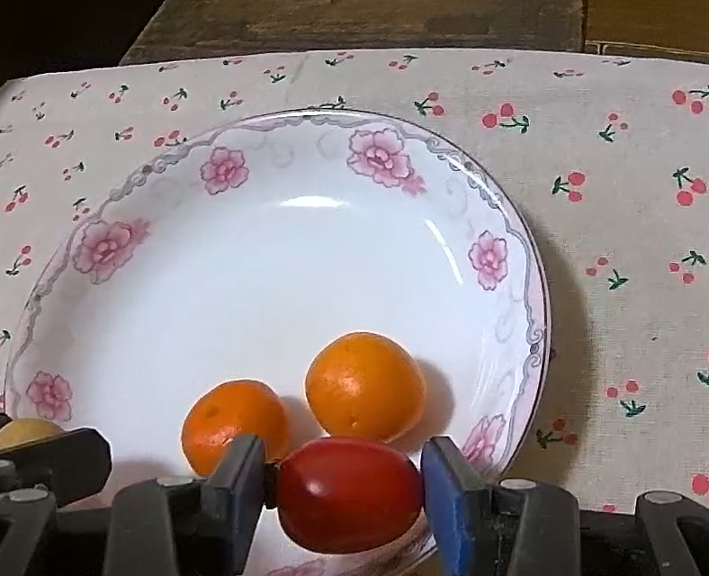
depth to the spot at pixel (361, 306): 23 cm.
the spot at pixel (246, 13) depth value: 38 cm.
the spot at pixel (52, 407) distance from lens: 22 cm.
